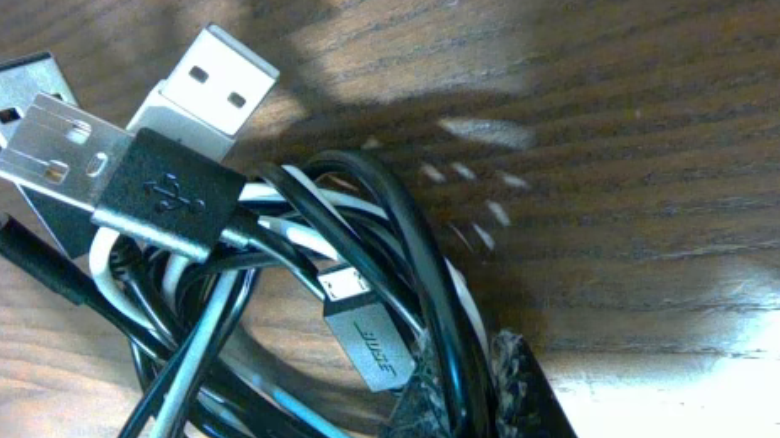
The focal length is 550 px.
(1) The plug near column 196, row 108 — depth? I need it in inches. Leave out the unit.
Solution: 3.3
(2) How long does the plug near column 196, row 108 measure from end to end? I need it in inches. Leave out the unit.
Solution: 0.7
